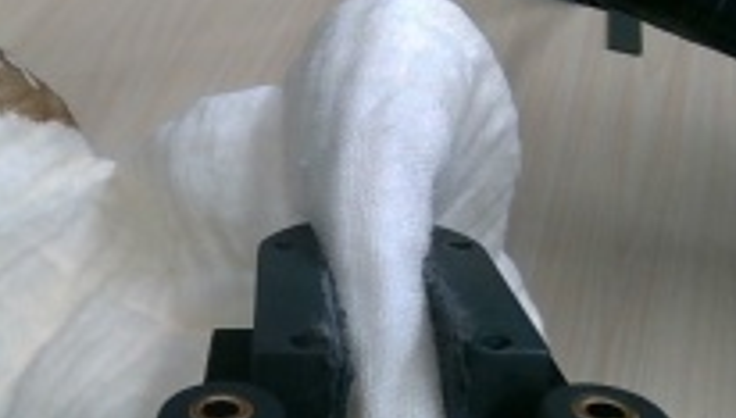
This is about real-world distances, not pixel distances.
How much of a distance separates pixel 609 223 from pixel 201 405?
14.48 inches

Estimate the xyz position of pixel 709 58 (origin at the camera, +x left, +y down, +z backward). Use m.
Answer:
(-0.213, -0.094, -0.513)

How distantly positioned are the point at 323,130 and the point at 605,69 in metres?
0.409

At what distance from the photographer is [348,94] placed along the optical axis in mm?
120

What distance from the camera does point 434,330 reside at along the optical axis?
0.298 ft

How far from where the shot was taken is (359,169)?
0.107 m

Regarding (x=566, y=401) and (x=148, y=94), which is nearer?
(x=566, y=401)

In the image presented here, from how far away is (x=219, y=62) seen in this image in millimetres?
451

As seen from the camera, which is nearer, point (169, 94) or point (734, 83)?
point (169, 94)

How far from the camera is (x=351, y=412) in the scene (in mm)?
85

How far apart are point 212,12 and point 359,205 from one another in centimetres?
40.8

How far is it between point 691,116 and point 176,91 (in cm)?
29.8

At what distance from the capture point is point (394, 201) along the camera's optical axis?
101mm

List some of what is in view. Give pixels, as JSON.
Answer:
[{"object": "brown stain", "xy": [1, 80]}, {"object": "cloth", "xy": [76, 294]}]

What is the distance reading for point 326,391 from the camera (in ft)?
0.258

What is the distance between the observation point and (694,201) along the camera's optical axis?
42.9 centimetres

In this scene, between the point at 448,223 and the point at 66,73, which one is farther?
the point at 66,73

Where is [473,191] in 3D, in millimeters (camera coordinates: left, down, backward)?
(-16, -3, -127)
